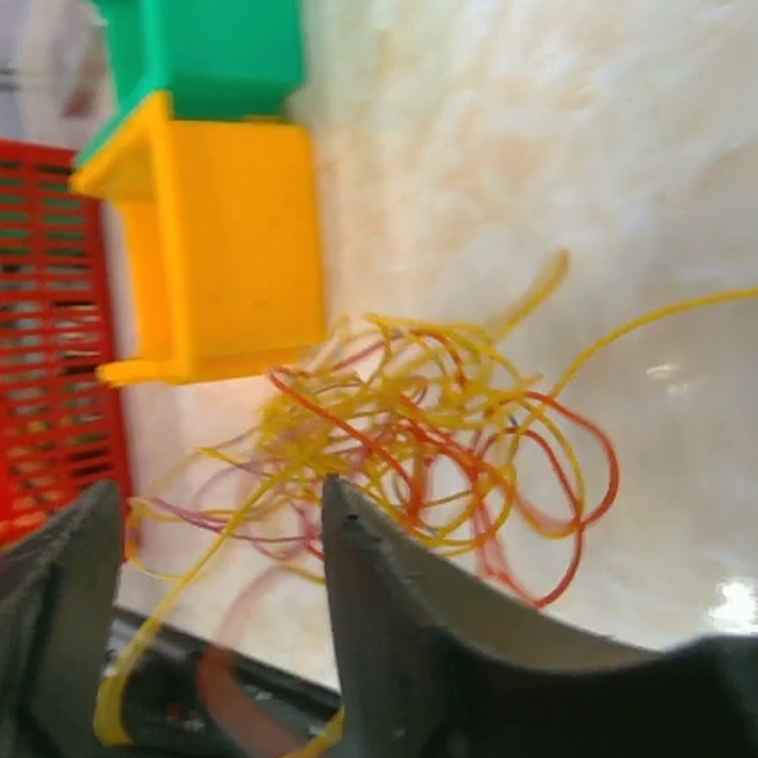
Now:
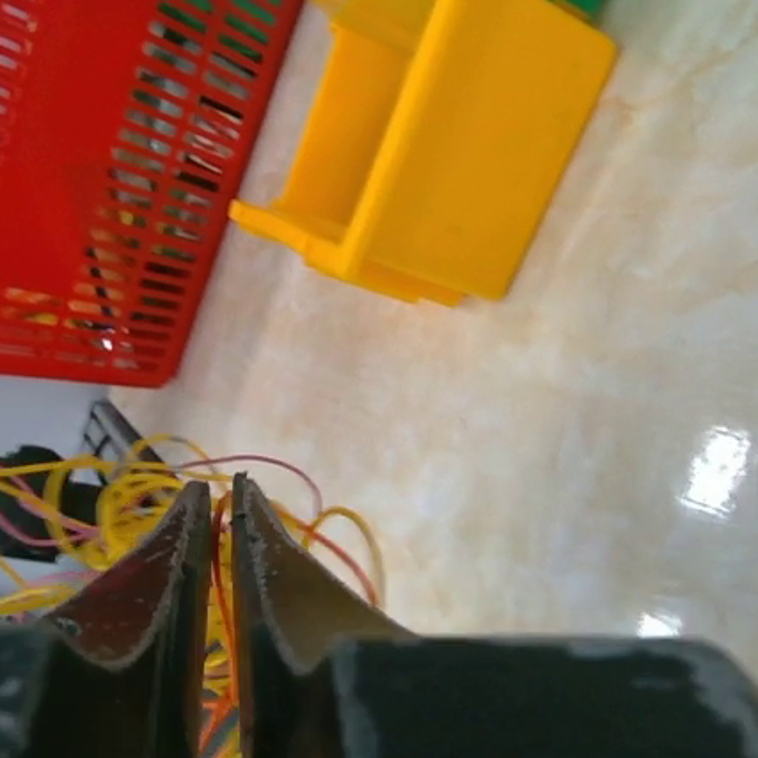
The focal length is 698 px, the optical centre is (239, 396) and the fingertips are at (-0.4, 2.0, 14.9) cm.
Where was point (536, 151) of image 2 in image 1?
[288, 221]
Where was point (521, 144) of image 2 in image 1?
[273, 222]
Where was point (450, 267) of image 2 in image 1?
[274, 332]
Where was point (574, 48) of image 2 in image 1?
[274, 143]
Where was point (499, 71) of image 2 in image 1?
[227, 181]
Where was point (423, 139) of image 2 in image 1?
[196, 252]
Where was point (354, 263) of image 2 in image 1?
[192, 364]
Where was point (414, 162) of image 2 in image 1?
[198, 270]
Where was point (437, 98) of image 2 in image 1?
[191, 219]
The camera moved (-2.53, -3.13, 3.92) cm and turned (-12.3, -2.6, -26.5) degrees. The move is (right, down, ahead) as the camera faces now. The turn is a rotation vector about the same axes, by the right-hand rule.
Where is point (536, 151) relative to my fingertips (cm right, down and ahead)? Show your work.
In image 1: (288, 221)
Lens distortion: small
Corrected for the turn = (288, 221) rotated by (12.3, 2.6, 26.5) degrees = (439, 107)
Disparity in x = 439 - 536 = -97 px
Pixels from centre = 439 - 239 = 200 px
Depth = (focal length * move right - pixels from centre * move ahead) / disparity = (698 * (-2.53) - 200 * 3.92) / (-97) = (-1765.94 - 784) / (-97) = -2549.94 / (-97) = 26.3 cm
Right of the camera = (x - centre x) * depth / focal length = (536 - 239) * 26.3 / 698 = 11.2 cm
Down from the camera = (y - centre y) * depth / focal length = (151 - 396) * 26.3 / 698 = -9.2 cm
Offset = (right, down, depth) - fingertips = (11.2, -9.2, 26.3) - (-0.4, 2.0, 14.9) = (11.6, -11.2, 11.4) cm
Is that point where the fingertips would close? no
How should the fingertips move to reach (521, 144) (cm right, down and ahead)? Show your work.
In image 1: (273, 222)
Lens distortion: small
Corrected for the turn = (273, 222) rotated by (12.3, 2.6, 26.5) degrees = (424, 100)
Disparity in x = 424 - 521 = -97 px
Pixels from centre = 424 - 239 = 185 px
Depth = (focal length * move right - pixels from centre * move ahead) / disparity = (698 * (-2.53) - 185 * 3.92) / (-97) = (-1765.94 - 725.2) / (-97) = -2491.14 / (-97) = 25.7 cm
Right of the camera = (x - centre x) * depth / focal length = (521 - 239) * 25.7 / 698 = 10.4 cm
Down from the camera = (y - centre y) * depth / focal length = (144 - 396) * 25.7 / 698 = -9.3 cm
Offset = (right, down, depth) - fingertips = (10.4, -9.3, 25.7) - (-0.4, 2.0, 14.9) = (10.8, -11.3, 10.8) cm
Is that point where the fingertips would close? no
